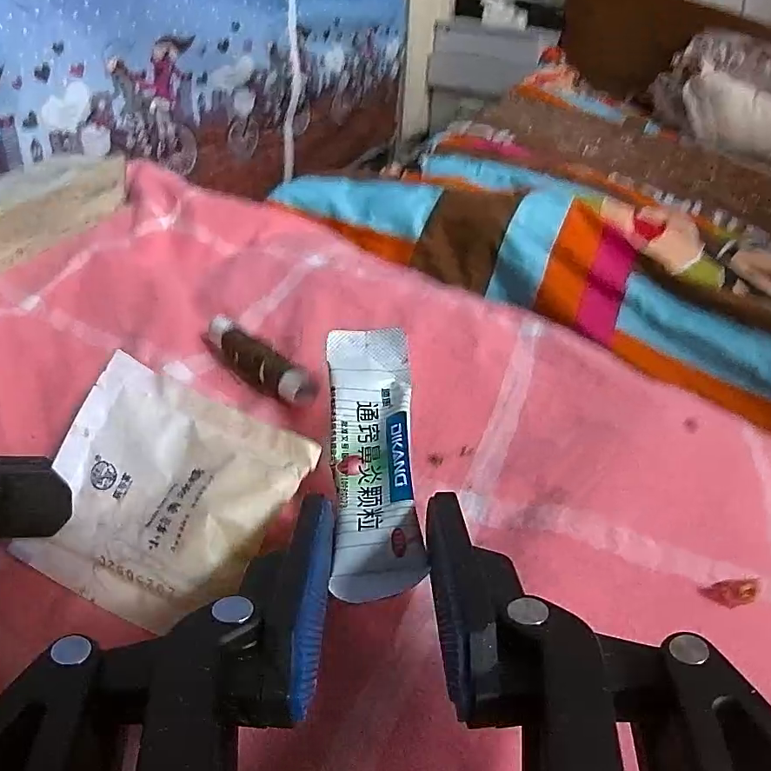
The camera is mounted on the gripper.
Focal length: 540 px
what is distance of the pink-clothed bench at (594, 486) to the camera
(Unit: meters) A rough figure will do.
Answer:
0.15 m
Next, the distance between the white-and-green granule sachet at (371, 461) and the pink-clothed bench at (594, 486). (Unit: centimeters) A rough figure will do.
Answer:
7 cm
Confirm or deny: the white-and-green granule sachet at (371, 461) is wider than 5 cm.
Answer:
no
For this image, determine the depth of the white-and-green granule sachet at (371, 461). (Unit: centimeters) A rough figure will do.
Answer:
13 cm
